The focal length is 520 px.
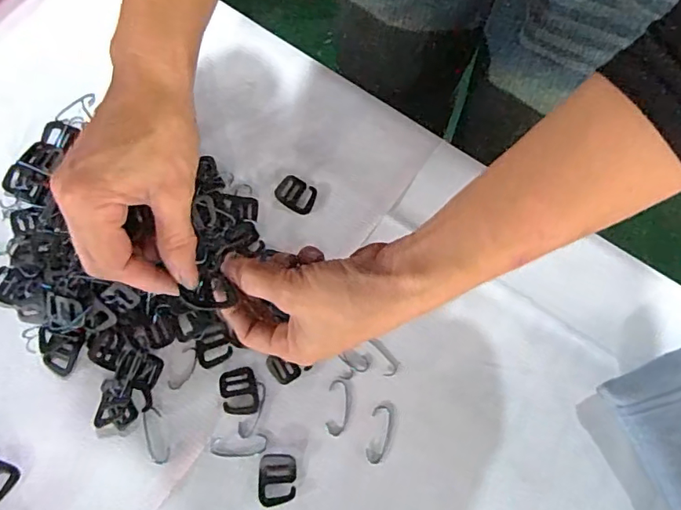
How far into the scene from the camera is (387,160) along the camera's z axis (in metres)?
0.44

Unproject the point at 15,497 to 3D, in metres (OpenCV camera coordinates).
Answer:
(-0.217, 0.162, 0.353)

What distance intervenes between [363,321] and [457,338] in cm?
14.5

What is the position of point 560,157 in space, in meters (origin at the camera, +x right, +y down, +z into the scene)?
(0.101, -0.045, 0.236)

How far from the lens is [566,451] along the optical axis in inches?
14.48

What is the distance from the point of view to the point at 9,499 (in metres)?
0.35

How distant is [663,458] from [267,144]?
37.6 centimetres

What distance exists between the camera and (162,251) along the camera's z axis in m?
0.28

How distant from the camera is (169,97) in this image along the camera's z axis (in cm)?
26.1

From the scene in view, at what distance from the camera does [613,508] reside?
0.35 m

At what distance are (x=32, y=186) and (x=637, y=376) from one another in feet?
1.58

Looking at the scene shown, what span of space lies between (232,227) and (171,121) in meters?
0.16

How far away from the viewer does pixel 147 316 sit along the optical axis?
0.39 metres

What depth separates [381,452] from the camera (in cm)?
36.7

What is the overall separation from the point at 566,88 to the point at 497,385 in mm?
267

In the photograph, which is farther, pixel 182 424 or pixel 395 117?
pixel 395 117

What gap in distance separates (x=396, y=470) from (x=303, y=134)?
10.89 inches

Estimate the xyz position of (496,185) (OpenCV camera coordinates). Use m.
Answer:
(0.077, -0.035, 0.256)

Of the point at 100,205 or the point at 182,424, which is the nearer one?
the point at 100,205

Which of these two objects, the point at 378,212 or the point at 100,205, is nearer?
the point at 100,205

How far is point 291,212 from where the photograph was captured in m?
0.42

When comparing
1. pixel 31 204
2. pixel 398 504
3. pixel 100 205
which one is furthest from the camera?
pixel 31 204

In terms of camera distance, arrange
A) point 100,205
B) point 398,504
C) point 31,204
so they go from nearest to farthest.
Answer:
point 100,205, point 398,504, point 31,204
